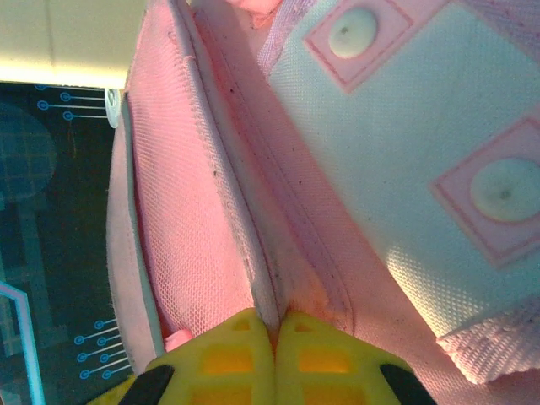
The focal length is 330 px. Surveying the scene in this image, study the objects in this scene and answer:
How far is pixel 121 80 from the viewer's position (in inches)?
14.36

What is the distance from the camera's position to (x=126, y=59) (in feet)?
1.167

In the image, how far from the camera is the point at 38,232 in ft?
2.047

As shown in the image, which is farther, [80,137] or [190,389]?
[80,137]

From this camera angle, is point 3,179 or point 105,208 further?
point 105,208

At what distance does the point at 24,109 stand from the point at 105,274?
0.354m

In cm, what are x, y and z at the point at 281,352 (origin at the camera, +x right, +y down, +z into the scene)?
(0.2, 3.0, 6.8)

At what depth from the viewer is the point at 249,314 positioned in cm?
8.3

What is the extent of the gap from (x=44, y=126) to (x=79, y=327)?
0.405m

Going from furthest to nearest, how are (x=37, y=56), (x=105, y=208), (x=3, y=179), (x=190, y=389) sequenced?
1. (x=105, y=208)
2. (x=3, y=179)
3. (x=37, y=56)
4. (x=190, y=389)

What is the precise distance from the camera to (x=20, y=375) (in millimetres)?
609

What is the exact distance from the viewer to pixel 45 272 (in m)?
0.631

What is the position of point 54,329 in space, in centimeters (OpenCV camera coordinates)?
(-42.5, 24.2, 64.0)

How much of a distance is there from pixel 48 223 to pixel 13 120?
0.198 m

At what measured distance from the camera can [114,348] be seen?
0.706 m

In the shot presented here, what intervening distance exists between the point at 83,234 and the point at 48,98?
272mm

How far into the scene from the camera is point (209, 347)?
0.233 feet
